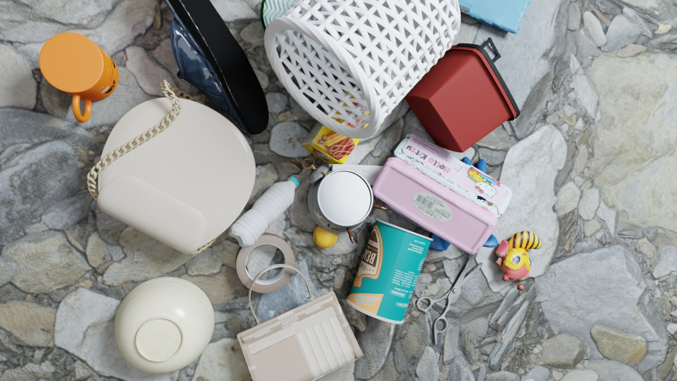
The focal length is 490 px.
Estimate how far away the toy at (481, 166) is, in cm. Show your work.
Endpoints: (483, 158), (483, 246)
True span ≈ 15.2 cm
Span in pixels = 246 - 158 = 88 px
Distance from the camera = focal length * true span / span in pixels = 490 * 15.2 / 88 = 84.6 cm
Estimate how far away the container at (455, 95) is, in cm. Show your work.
Endpoints: (412, 111), (500, 54)
True span ≈ 17.1 cm
Span in pixels = sqrt((500 - 412)^2 + (111 - 54)^2) = 105 px
Distance from the camera = focal length * true span / span in pixels = 490 * 17.1 / 105 = 79.8 cm
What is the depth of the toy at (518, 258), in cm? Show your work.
Endpoints: (519, 231), (519, 280)
True span ≈ 8.9 cm
Span in pixels = 280 - 231 = 49 px
Distance from the camera = focal length * true span / span in pixels = 490 * 8.9 / 49 = 89.0 cm
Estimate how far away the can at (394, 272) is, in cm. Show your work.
Endpoints: (403, 228), (372, 317)
True span ≈ 15.4 cm
Span in pixels = sqrt((403 - 372)^2 + (317 - 228)^2) = 94 px
Distance from the camera = focal length * true span / span in pixels = 490 * 15.4 / 94 = 80.3 cm
